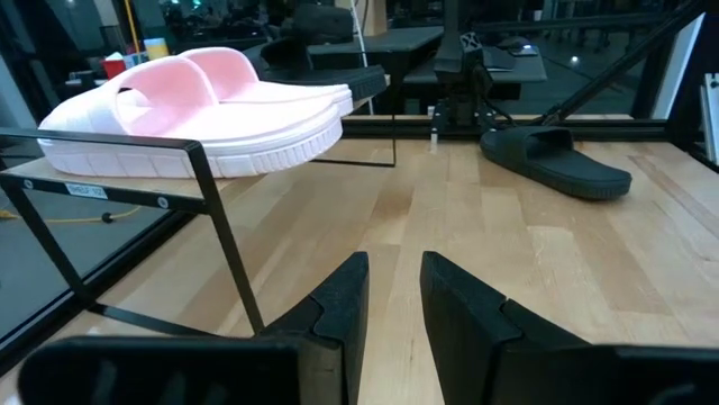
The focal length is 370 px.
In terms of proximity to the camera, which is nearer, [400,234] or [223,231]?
[223,231]

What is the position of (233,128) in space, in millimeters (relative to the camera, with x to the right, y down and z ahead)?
(-84, -50, 237)

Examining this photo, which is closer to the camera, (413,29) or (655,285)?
(655,285)

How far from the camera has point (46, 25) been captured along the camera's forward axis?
10.379 ft

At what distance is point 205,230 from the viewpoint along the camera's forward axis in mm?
474

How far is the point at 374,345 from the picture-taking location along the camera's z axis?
293mm

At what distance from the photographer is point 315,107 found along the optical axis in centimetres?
24.0

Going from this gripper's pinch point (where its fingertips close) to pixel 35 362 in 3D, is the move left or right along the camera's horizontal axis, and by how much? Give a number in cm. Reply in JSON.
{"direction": "left", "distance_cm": 4.2}

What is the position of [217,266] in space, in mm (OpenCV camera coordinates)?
(-162, 66, 404)

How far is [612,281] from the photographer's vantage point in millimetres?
337

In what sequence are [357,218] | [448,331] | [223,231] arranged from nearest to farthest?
[448,331] → [223,231] → [357,218]

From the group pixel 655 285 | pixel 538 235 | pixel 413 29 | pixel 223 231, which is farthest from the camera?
pixel 413 29

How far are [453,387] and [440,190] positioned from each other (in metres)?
0.46

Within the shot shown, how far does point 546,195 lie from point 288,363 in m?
0.52

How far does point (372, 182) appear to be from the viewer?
1.847 ft

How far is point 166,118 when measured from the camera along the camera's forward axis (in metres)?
0.28

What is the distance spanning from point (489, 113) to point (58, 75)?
4144 mm

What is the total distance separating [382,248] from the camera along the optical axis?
413 mm

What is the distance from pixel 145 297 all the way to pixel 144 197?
0.18 m

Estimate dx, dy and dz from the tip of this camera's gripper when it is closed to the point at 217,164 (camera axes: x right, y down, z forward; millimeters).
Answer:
(-101, -45, 119)

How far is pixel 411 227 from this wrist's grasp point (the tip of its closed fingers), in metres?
0.34

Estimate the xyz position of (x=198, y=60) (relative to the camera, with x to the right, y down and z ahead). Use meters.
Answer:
(-0.147, -0.131, 0.323)

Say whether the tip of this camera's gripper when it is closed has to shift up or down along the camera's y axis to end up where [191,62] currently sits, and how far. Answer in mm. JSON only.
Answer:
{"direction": "up", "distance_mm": 134}

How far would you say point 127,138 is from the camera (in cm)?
21.9

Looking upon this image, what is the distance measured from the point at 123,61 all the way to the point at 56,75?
177.0 cm

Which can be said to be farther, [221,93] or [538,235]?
[538,235]

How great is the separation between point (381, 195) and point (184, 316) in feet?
0.97
